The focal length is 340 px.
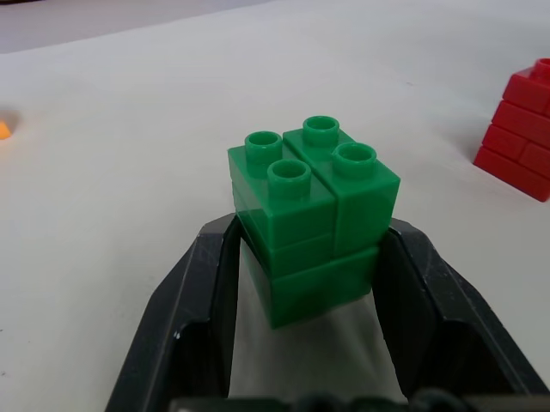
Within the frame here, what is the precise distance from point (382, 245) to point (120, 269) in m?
0.08

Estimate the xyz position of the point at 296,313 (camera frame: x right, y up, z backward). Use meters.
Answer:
(0.005, -0.028, -0.090)

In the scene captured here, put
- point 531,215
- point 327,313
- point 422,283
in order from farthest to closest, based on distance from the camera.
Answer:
point 531,215 → point 327,313 → point 422,283

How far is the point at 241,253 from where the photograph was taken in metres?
0.11

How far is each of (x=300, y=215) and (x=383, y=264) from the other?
0.096 ft

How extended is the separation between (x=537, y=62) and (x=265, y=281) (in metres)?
0.12

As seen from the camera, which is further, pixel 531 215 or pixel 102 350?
pixel 531 215

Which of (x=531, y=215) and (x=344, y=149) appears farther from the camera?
(x=531, y=215)

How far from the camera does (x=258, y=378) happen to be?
82 millimetres

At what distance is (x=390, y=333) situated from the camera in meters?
0.08

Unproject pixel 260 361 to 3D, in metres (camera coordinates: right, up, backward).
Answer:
(-0.004, -0.039, -0.084)

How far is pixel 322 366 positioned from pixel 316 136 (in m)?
0.06

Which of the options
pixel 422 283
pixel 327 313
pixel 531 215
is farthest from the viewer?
pixel 531 215

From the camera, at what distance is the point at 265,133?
0.09 m

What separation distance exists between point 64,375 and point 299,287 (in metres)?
0.06

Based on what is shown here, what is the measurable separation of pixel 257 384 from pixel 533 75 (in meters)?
0.13

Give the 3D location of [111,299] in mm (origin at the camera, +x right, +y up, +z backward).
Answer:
(-48, -27, -98)

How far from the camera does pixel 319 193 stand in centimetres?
7.5

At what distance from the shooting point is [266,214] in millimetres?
71

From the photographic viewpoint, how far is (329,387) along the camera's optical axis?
0.08 metres

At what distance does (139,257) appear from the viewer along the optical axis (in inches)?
4.28

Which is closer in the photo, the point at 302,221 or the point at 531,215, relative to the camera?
the point at 302,221

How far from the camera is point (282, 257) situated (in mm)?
77
